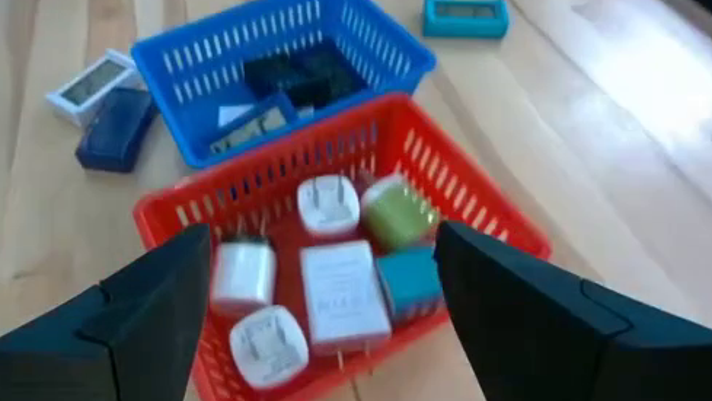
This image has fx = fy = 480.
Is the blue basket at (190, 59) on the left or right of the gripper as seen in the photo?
Hmm, left.
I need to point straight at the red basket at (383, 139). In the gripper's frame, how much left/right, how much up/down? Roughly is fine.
The alignment correction needed for the red basket at (383, 139) in the gripper's own frame is 4 centimeters right and 2 centimeters down.
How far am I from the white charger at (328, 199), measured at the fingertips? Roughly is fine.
Around 13 centimeters to the white charger at (328, 199).
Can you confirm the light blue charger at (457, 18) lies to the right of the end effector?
Yes.
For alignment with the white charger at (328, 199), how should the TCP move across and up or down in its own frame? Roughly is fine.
To center the white charger at (328, 199) on the tool axis, the gripper moves 1 centimeter right and 4 centimeters down.
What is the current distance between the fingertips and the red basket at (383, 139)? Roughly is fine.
The fingertips are 17 centimeters from the red basket at (383, 139).
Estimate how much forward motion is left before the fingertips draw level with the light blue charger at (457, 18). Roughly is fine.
29 centimeters.
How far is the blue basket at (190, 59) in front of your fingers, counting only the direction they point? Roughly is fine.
About 23 centimeters.
